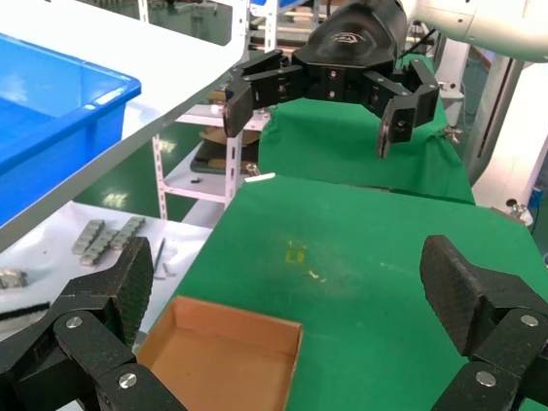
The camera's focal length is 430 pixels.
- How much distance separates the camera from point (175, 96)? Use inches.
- I'd estimate 23 inches.
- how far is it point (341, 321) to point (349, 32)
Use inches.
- That's roughly 17 inches.
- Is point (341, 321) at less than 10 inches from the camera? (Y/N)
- N.
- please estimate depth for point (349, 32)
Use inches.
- The depth is 13 inches.
